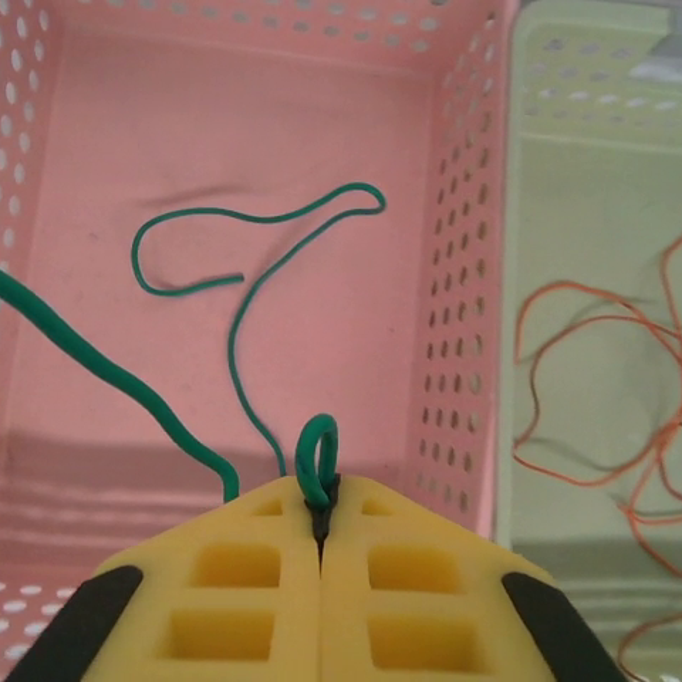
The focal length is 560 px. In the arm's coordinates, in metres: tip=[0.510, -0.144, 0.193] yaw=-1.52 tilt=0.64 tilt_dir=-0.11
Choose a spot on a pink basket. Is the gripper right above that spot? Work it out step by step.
Pink basket: pixel (462, 284)
Where the gripper would land: (281, 443)
Gap right in the picture ≈ 0.072 m
Gap up in the picture ≈ 0.068 m
Picture right, in the arm's axes = (cos(yaw), sin(yaw)) = (cos(-1.52), sin(-1.52)) = (0.051, -0.999)
Picture up, in the arm's axes = (-sin(yaw), cos(yaw)) = (0.999, 0.051)
Move = gap right × picture right + gap up × picture up = 0.072 × (0.051, -0.999) + 0.068 × (0.999, 0.051) = (0.072, -0.068) m
Goal = tip + move = (0.510, -0.144) + (0.072, -0.068) = (0.582, -0.212) m
Length of the move = √(0.072² + (-0.068)²) = 0.099 m
Lined up (within 0.02 m)? 0.099 ≥ 0.02, so no
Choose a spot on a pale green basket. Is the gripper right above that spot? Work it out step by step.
Pale green basket: pixel (576, 185)
Where the gripper would land: (281, 443)
Gap right in the picture ≈ 0.152 m
Gap up in the picture ≈ 0.134 m
Picture right, in the arm's axes = (cos(yaw), sin(yaw)) = (cos(-1.52), sin(-1.52)) = (0.051, -0.999)
Picture up, in the arm's axes = (-sin(yaw), cos(yaw)) = (0.999, 0.051)
Move = gap right × picture right + gap up × picture up = 0.152 × (0.051, -0.999) + 0.134 × (0.999, 0.051) = (0.142, -0.145) m
Goal = tip + move = (0.510, -0.144) + (0.142, -0.145) = (0.652, -0.289) m
Length of the move = √(0.142² + (-0.145)²) = 0.203 m
Lined up (within 0.02 m)? 0.203 ≥ 0.02, so no
